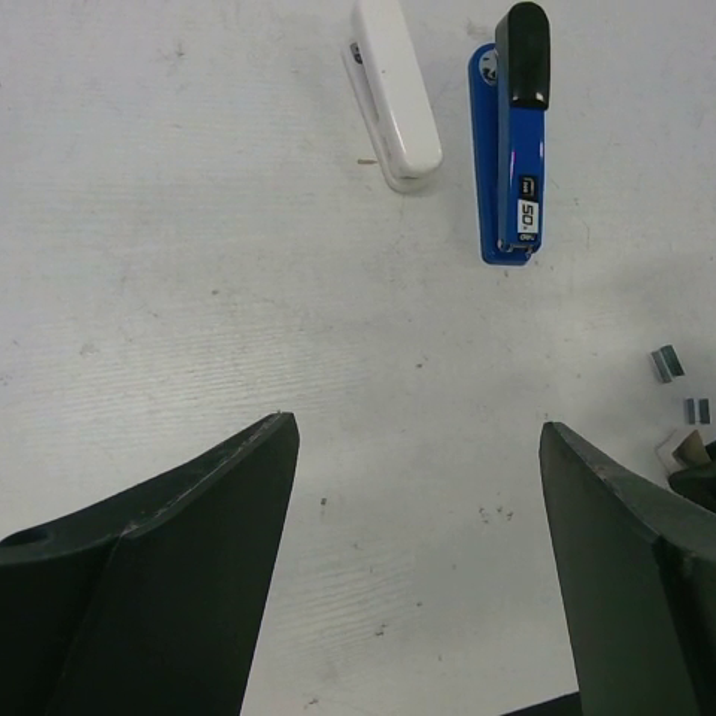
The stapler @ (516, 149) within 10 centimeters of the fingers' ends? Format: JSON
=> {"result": false}
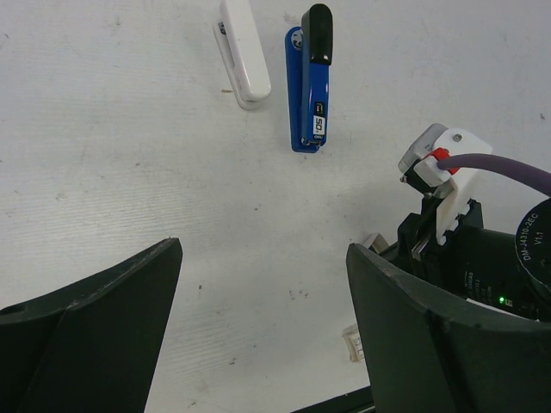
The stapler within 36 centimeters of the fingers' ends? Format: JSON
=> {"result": true}
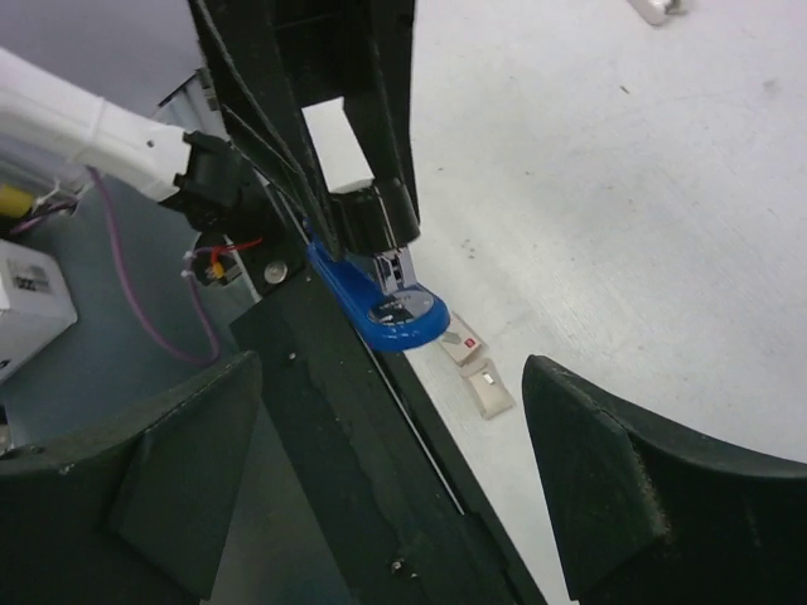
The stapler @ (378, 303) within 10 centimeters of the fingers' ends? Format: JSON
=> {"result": true}
